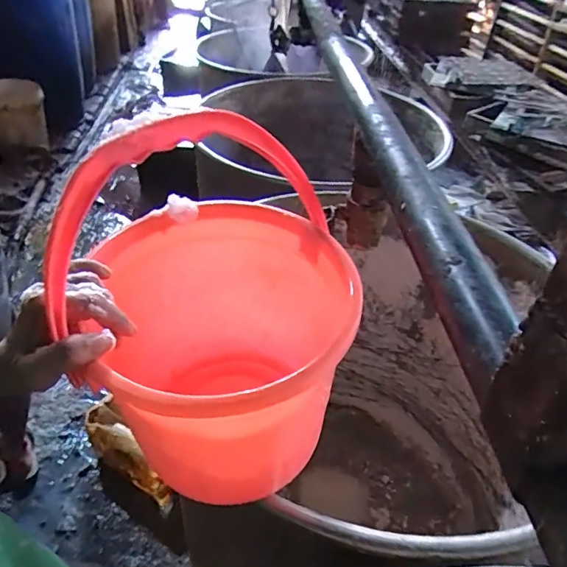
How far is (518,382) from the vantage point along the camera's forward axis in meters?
0.239

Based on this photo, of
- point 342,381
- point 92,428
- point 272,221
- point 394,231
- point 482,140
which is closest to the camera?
point 272,221

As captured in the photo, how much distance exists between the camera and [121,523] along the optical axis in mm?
1389

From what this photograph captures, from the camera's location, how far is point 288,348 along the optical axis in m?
0.689

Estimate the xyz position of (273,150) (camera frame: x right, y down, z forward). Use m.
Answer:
(-0.010, -0.135, 0.493)

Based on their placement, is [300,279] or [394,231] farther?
[394,231]

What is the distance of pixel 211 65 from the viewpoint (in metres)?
2.323

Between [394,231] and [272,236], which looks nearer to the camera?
[272,236]

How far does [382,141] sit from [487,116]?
193.9cm

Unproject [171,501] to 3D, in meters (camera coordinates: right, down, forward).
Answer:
(-0.334, 0.647, 1.441)

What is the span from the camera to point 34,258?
2404mm

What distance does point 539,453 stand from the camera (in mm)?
226

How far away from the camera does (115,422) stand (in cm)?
144.3

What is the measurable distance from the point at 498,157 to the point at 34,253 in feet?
7.345

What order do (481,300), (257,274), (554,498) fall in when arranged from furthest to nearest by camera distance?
(257,274) > (481,300) > (554,498)

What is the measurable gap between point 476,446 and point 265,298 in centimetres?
96.9

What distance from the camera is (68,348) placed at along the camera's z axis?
1.281ft

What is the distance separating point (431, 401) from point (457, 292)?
1.222 metres

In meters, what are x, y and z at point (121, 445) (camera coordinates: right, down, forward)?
(-0.458, 0.460, 1.373)

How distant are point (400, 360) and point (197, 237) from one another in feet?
3.394

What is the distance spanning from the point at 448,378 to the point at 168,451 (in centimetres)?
108.1

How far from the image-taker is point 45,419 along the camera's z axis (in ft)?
5.412

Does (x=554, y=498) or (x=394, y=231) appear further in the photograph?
(x=394, y=231)
